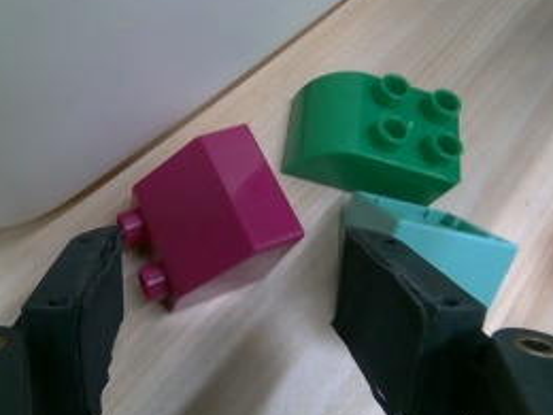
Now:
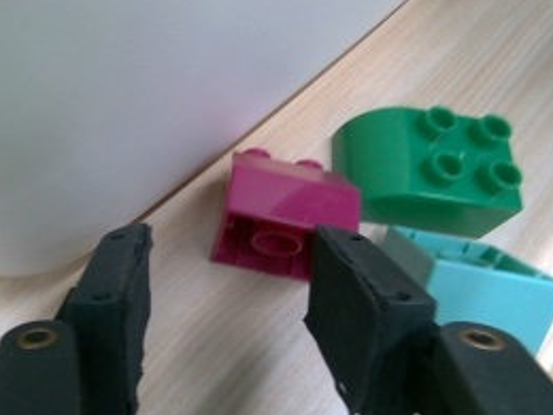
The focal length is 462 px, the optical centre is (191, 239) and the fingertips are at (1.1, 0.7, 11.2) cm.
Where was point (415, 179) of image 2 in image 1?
[363, 140]
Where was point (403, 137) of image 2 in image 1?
[356, 100]
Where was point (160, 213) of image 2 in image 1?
[126, 178]
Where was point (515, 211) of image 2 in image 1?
[456, 181]
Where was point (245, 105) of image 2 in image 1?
[206, 75]
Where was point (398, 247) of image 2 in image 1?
[364, 208]
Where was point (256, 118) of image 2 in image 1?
[220, 86]
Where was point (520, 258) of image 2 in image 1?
[475, 224]
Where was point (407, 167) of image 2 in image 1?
[356, 128]
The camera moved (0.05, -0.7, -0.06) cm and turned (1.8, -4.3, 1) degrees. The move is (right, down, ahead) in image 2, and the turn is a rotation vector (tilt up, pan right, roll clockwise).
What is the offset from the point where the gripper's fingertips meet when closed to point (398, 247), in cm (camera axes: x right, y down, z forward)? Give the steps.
Match in image 1: (364, 208)
Lens distortion: small
With the camera's turn undone = (364, 208) rotated by (-1.8, 4.3, -1) degrees = (404, 218)
Parallax in y = 218 - 247 = -29 px
Pixels from centre = 218 - 239 = -21 px
Depth = (focal length * move down - pixels from centre * move ahead) / parallax = (462 * (-0.7) - (-21) * (-0.06)) / (-29) = (-323.4 - 1.26) / (-29) = -324.66 / (-29) = 11.2 cm
Right of the camera = (x - centre x) * depth / focal length = (398 - 191) * 11.2 / 462 = 5.0 cm
Down from the camera = (y - centre y) * depth / focal length = (247 - 239) * 11.2 / 462 = 0.2 cm
From the fingertips = (right, down, depth) - fingertips = (5.0, 0.2, 11.2) - (1.1, 0.7, 11.2) = (3.9, -0.5, 0.0) cm
Is that point where the fingertips would close? maybe
